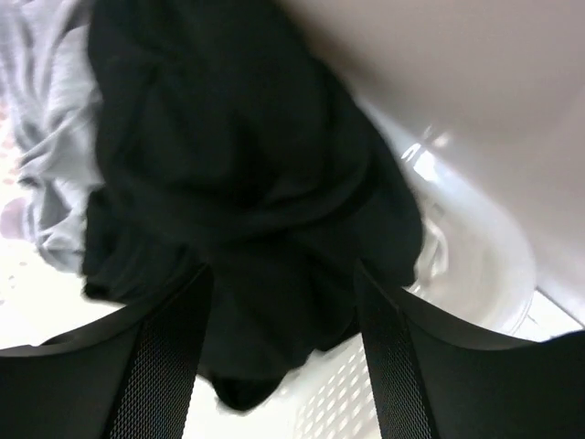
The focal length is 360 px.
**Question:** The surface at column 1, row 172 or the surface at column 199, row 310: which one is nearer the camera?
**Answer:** surface at column 199, row 310

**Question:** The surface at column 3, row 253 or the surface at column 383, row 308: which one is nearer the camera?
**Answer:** surface at column 383, row 308

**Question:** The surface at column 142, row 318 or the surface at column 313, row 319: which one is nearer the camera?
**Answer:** surface at column 142, row 318

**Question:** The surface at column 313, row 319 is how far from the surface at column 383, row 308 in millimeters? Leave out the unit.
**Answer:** 71

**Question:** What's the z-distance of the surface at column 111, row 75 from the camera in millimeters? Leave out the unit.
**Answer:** 159

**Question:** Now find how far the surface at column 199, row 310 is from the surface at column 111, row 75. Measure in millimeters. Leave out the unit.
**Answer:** 112

